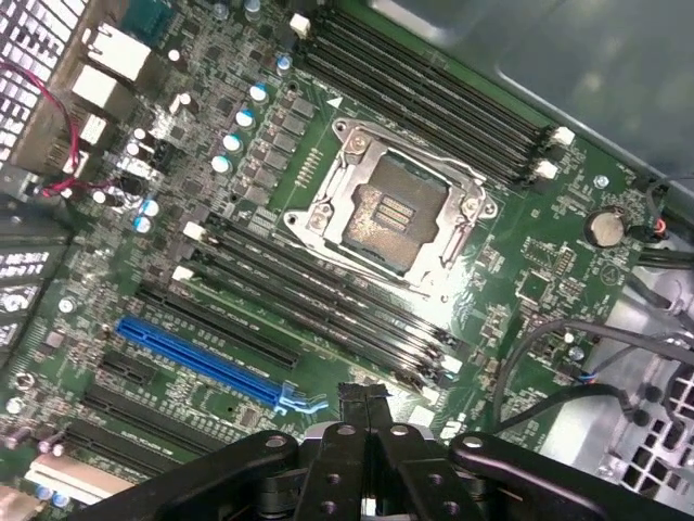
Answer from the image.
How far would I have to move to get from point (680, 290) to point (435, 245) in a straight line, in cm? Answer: Point (680, 290) and point (435, 245) are 17.4 centimeters apart.
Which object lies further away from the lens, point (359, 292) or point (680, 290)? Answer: Given point (359, 292) and point (680, 290), the farther one from the lens is point (680, 290).
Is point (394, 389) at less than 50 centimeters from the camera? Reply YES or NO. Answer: YES.
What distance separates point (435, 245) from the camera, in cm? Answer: Measured from the camera, point (435, 245) is 23.3 centimeters away.
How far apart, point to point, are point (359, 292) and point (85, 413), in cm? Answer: Point (359, 292) and point (85, 413) are 15.9 centimeters apart.
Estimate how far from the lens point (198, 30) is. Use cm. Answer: In this image, the depth of point (198, 30) is roughly 22.0 centimeters.
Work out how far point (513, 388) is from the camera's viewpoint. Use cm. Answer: The distance from the camera to point (513, 388) comes out to 24.7 centimeters.
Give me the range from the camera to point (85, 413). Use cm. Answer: From where the picture was taken, point (85, 413) is about 22.3 centimeters away.
